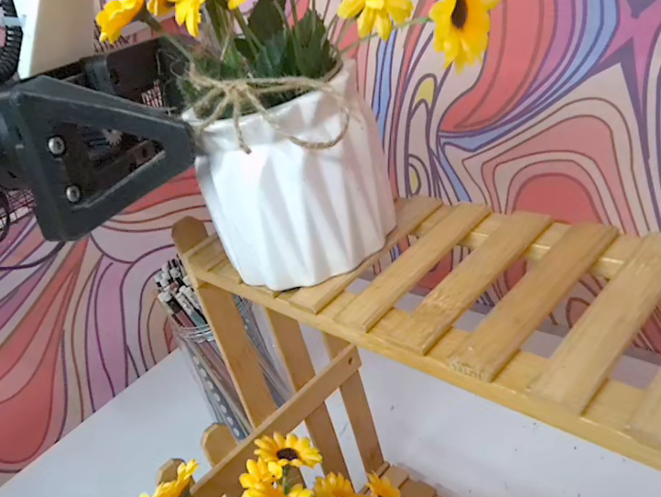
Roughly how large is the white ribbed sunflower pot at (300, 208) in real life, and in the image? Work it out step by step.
Actual size ≈ 8.8 cm
Edges: (213, 224), (383, 155)
Size in the image = √((383 - 213)² + (224 - 155)²) = 183 px
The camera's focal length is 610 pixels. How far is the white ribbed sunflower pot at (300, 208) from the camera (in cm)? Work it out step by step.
Depth = focal length × actual size / size in the image = 610 × 8.8 / 183 = 29.3 cm
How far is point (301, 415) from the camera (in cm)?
45.8
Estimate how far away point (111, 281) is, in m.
0.806
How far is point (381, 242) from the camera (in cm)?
30.4
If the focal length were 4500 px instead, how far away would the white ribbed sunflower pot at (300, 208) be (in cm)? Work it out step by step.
Depth = focal length × actual size / size in the image = 4500 × 8.8 / 183 = 216.4 cm
